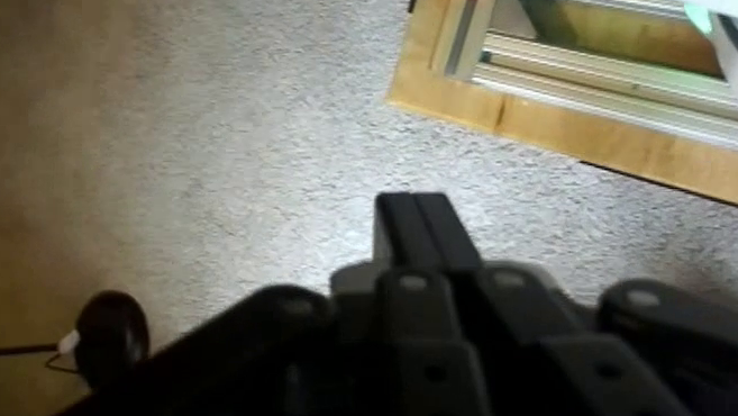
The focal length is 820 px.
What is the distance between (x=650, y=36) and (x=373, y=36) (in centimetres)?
100.4

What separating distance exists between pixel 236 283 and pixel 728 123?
50.63 inches

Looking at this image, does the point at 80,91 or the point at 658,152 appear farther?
the point at 80,91

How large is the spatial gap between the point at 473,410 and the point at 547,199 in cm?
133.1

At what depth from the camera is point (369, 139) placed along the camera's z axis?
1.565 meters

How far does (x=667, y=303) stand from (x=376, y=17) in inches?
58.26

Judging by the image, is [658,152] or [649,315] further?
[658,152]

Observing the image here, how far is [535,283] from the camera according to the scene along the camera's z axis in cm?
13.3

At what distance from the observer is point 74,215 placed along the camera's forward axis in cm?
198.5

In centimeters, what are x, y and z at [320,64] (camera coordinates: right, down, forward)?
(-9.8, -28.5, 162.3)

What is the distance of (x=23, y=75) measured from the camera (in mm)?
2110

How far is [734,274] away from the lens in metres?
1.261

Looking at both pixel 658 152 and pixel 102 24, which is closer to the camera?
pixel 658 152

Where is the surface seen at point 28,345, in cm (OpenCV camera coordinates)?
(-87.6, 35.6, 205.4)

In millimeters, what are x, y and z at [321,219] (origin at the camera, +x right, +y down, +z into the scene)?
(-95, 23, 1616)

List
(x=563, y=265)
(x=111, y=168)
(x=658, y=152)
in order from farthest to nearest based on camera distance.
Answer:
(x=111, y=168) > (x=563, y=265) > (x=658, y=152)

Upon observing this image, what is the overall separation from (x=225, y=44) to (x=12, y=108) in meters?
0.760

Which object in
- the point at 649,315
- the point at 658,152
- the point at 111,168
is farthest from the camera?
the point at 111,168

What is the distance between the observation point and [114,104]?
6.318 ft

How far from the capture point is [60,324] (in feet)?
6.568

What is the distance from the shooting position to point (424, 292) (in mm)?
130

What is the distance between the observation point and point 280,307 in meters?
0.121

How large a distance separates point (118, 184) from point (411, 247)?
186.3cm
